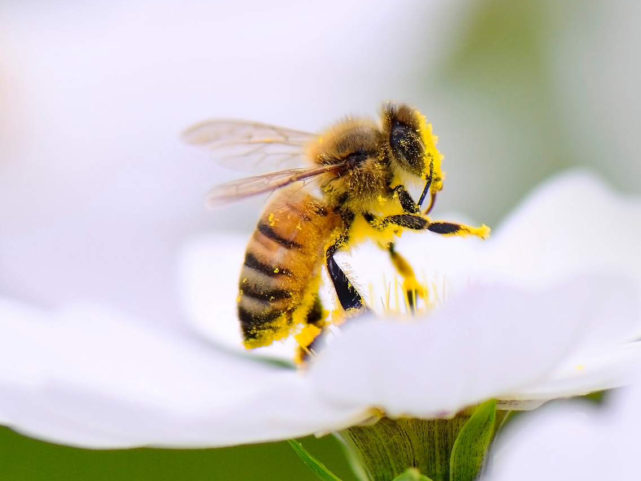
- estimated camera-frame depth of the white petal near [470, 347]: 6.8 centimetres
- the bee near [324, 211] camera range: 9.4 centimetres
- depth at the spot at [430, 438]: 7.7 centimetres
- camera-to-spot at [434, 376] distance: 6.9 centimetres
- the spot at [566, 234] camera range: 10.0 centimetres
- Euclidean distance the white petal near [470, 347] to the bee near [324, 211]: 2.6 centimetres
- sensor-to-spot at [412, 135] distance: 9.5 centimetres
